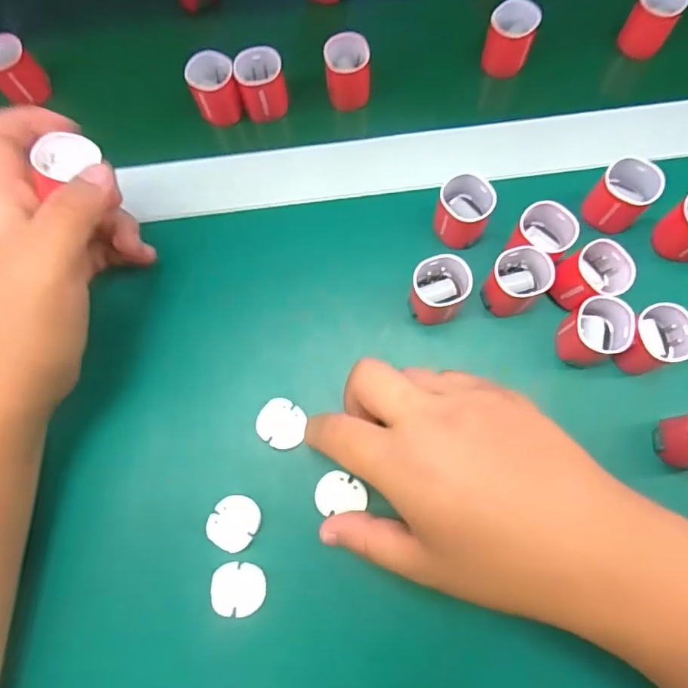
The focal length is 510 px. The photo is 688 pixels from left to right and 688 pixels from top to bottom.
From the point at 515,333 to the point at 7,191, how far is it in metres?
0.269

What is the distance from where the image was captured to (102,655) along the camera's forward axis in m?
0.267

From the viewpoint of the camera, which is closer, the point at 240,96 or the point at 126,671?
the point at 126,671

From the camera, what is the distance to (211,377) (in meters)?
0.304

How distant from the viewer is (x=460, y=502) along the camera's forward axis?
20.7 cm

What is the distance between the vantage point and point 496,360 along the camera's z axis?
0.299 metres

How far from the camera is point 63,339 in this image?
0.238 m

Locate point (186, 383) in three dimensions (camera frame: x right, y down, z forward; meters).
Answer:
(-0.092, 0.023, 0.302)

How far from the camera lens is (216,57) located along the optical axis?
0.339 metres

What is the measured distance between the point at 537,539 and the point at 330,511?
0.364ft

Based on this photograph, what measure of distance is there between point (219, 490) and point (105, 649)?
9.6cm

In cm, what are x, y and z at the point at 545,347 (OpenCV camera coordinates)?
(11.5, 0.2, 29.4)

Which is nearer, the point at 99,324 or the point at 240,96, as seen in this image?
the point at 99,324

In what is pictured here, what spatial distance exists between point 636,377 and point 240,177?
0.267m

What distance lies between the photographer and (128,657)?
269 mm

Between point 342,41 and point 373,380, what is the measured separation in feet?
0.752

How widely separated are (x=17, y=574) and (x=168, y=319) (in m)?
0.154

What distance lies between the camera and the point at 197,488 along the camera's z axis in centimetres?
29.3

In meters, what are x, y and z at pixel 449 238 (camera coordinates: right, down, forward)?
(0.063, -0.064, 0.308)

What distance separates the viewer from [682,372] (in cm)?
28.6

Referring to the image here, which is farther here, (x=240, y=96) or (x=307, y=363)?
(x=240, y=96)
